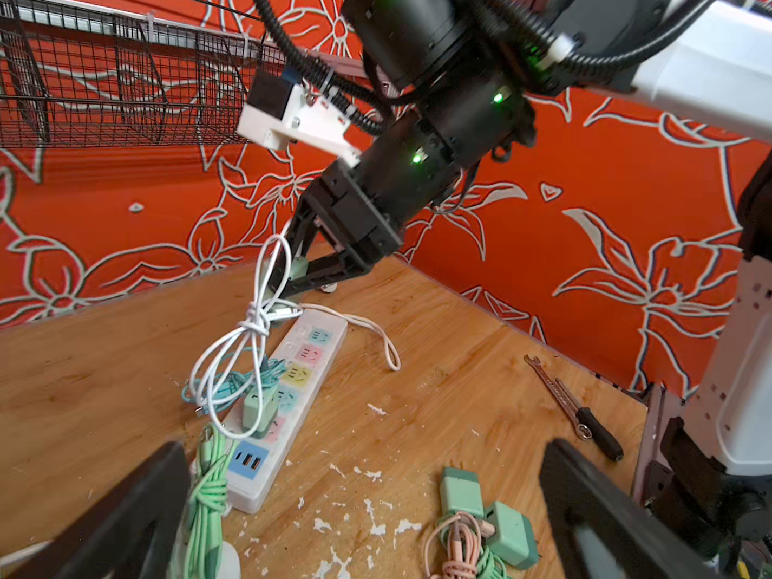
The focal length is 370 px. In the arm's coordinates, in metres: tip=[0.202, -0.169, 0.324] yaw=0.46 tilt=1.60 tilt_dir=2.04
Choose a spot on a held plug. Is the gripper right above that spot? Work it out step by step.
Held plug: at (298, 270)
Where the gripper would land: below the image
Error right in the image ≈ -0.038 m
Error up in the image ≈ 0.169 m
Image right, in the arm's axes = (cos(yaw), sin(yaw)) = (cos(0.46), sin(0.46)) = (0.896, 0.444)
Image up, in the arm's axes = (-sin(yaw), cos(yaw)) = (-0.444, 0.896)
Move = error right × image right + error up × image up = -0.038 × (0.896, 0.444) + 0.169 × (-0.444, 0.896) = (-0.109, 0.135) m
New position = tip + move = (0.202, -0.169) + (-0.109, 0.135) = (0.093, -0.034) m
Length of the move = √((-0.109)² + 0.135²) = 0.174 m
Lined up (within 0.02 m)? 0.174 ≥ 0.02, so no
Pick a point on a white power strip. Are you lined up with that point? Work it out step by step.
White power strip: at (286, 432)
Where the gripper would land: below the image
Error right in the image ≈ -0.040 m
Error up in the image ≈ 0.236 m
Image right, in the arm's axes = (cos(yaw), sin(yaw)) = (cos(0.46), sin(0.46)) = (0.896, 0.444)
Image up, in the arm's axes = (-sin(yaw), cos(yaw)) = (-0.444, 0.896)
Move = error right × image right + error up × image up = -0.040 × (0.896, 0.444) + 0.236 × (-0.444, 0.896) = (-0.141, 0.194) m
New position = tip + move = (0.202, -0.169) + (-0.141, 0.194) = (0.061, 0.025) m
Length of the move = √((-0.141)² + 0.194²) = 0.240 m
Lined up (within 0.02 m)? 0.240 ≥ 0.02, so no
